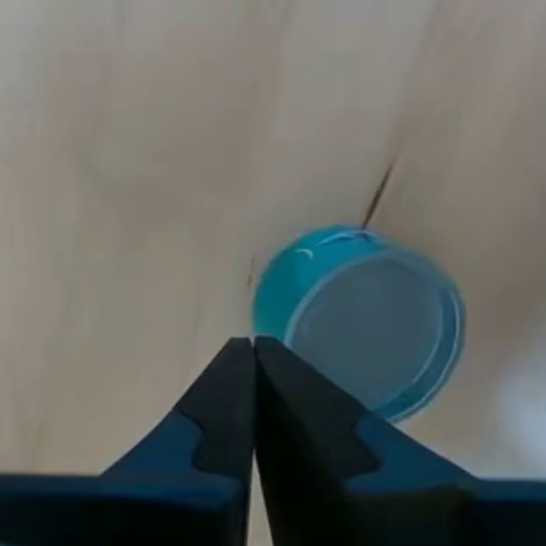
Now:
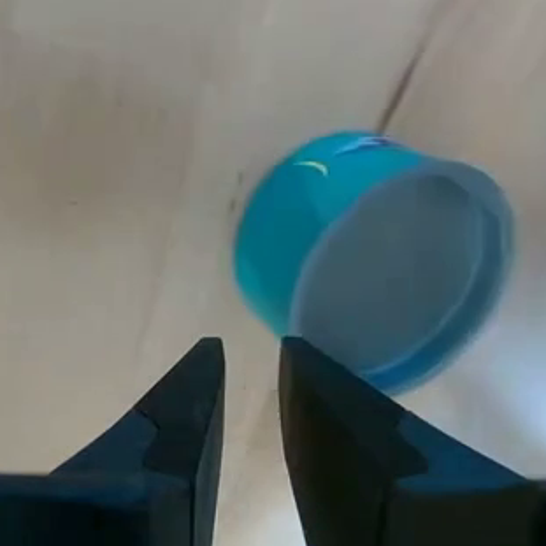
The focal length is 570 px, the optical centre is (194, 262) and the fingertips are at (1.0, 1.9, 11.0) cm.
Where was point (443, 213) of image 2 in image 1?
[404, 286]
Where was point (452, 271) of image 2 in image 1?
[418, 332]
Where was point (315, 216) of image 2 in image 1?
[299, 287]
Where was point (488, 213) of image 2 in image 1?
[442, 290]
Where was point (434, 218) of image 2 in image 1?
[397, 290]
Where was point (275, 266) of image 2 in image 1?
[274, 324]
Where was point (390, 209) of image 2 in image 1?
[359, 283]
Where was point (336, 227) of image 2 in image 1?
[312, 295]
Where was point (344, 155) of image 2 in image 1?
[324, 245]
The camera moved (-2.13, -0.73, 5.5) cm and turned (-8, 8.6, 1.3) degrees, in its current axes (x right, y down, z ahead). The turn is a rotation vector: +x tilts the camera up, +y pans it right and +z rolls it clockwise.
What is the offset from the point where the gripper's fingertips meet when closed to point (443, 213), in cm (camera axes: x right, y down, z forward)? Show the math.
Same point in image 1: (404, 286)
Lens distortion: small
Without the rotation = (404, 286) rotated by (8, -8.6, -1.3) degrees = (311, 203)
Shift in x = 311 - 443 = -132 px
Pixels from centre = 311 - 194 = 117 px
Depth = (focal length * move right - pixels from centre * move ahead) / shift = (570 * (-2.13) - 117 * 5.5) / (-132) = (-1214.1 - 643.5) / (-132) = -1857.6 / (-132) = 14.1 cm
Right of the camera = (x - centre x) * depth / focal length = (443 - 194) * 14.1 / 570 = 6.2 cm
Down from the camera = (y - centre y) * depth / focal length = (213 - 262) * 14.1 / 570 = -1.2 cm
Offset = (right, down, depth) - fingertips = (6.2, -1.2, 14.1) - (1.0, 1.9, 11.0) = (5.2, -3.1, 3.1) cm
Would closing now pinch that exact spot? no
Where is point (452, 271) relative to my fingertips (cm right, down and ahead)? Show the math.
Same point in image 1: (418, 332)
Lens distortion: small
Without the rotation = (418, 332) rotated by (8, -8.6, -1.3) degrees = (323, 247)
Shift in x = 323 - 452 = -129 px
Pixels from centre = 323 - 194 = 129 px
Depth = (focal length * move right - pixels from centre * move ahead) / shift = (570 * (-2.13) - 129 * 5.5) / (-129) = (-1214.1 - 709.5) / (-129) = -1923.6 / (-129) = 14.9 cm
Right of the camera = (x - centre x) * depth / focal length = (452 - 194) * 14.9 / 570 = 6.7 cm
Down from the camera = (y - centre y) * depth / focal length = (271 - 262) * 14.9 / 570 = 0.2 cm
Offset = (right, down, depth) - fingertips = (6.7, 0.2, 14.9) - (1.0, 1.9, 11.0) = (5.7, -1.7, 3.9) cm
Would closing now pinch that exact spot? no
